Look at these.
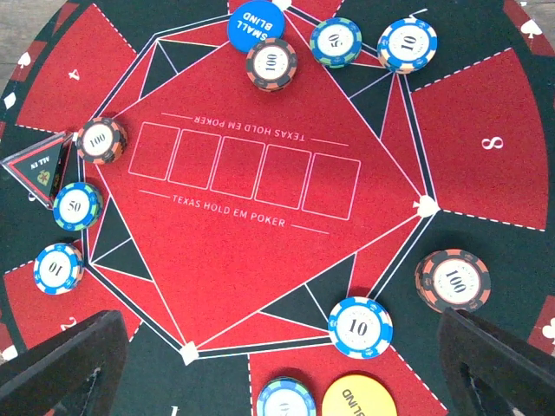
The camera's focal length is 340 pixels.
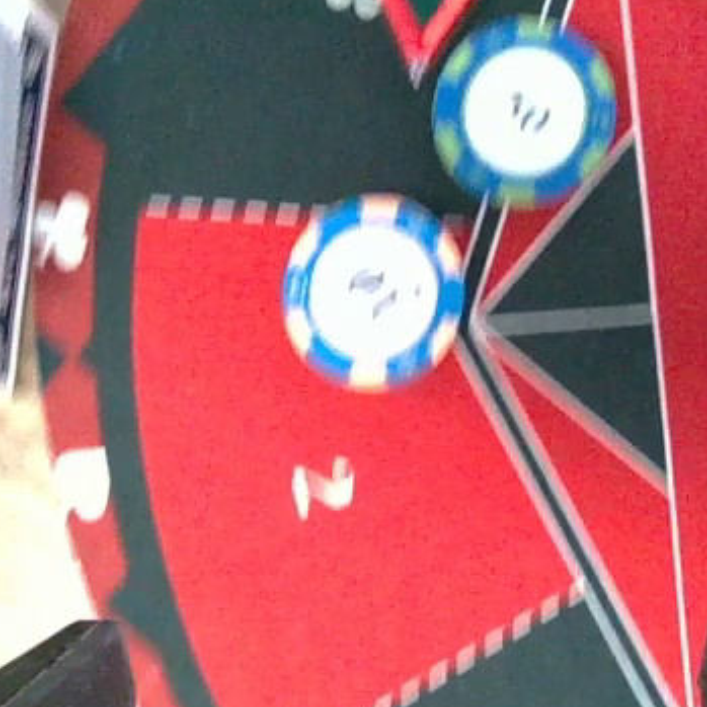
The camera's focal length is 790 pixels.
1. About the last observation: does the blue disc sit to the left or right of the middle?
right
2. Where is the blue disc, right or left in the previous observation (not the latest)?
left
